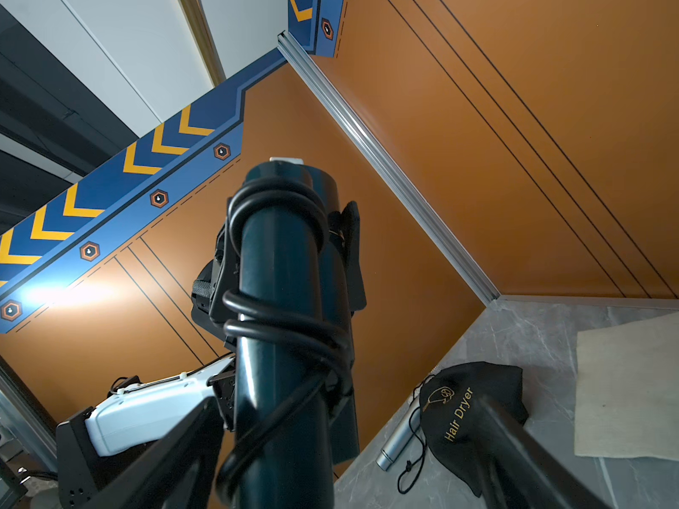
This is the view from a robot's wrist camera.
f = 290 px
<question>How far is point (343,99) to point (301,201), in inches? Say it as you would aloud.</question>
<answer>Thirty-two inches.</answer>
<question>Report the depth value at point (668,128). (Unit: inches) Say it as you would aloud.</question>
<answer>Thirteen inches.</answer>
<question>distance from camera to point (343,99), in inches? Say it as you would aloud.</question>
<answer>Thirty-two inches.</answer>
